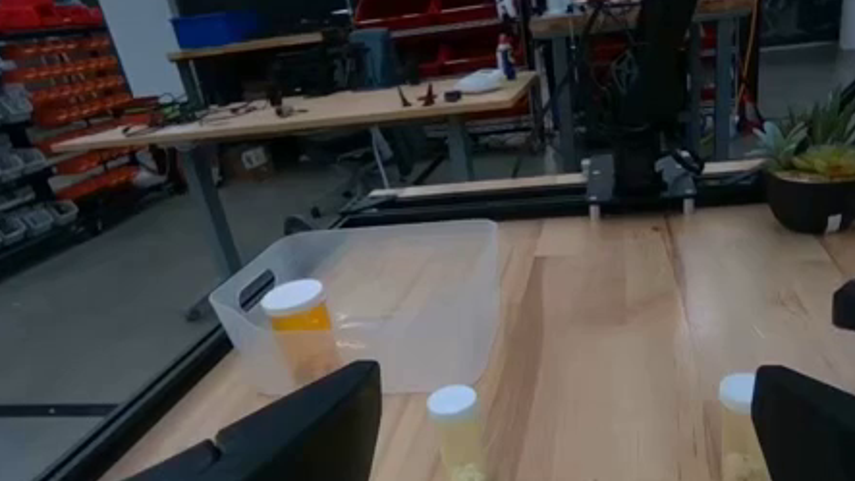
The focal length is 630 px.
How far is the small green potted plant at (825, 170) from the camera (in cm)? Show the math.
Actual size ≈ 11.9 cm
Edge pixels: (801, 113), (848, 223)
Size in the image = √((848 - 801)² + (223 - 113)²) = 120 px
Depth = focal length × actual size / size in the image = 630 × 11.9 / 120 = 62.5 cm
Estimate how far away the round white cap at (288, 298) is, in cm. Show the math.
Actual size ≈ 4.4 cm
Edge pixels: (261, 305), (323, 290)
Size in the image = √((323 - 261)² + (305 - 290)²) = 64 px
Depth = focal length × actual size / size in the image = 630 × 4.4 / 64 = 43.3 cm
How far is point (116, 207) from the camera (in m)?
4.394
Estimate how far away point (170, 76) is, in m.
4.109
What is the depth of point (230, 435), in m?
0.076
